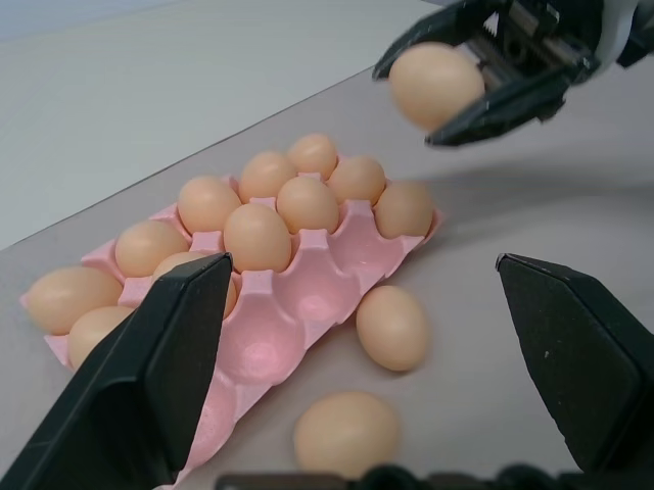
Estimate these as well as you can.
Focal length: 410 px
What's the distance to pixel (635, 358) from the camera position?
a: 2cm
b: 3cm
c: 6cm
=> c
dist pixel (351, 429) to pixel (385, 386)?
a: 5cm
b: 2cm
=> a
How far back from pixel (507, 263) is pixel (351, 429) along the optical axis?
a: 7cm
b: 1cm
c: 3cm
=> a
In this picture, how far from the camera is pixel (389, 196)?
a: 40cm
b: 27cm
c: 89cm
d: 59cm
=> b
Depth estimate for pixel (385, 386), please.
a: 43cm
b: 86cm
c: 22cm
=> c
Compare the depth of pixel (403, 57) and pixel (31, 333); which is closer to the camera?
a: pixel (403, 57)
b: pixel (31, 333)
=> a
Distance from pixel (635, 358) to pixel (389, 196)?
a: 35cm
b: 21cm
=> b
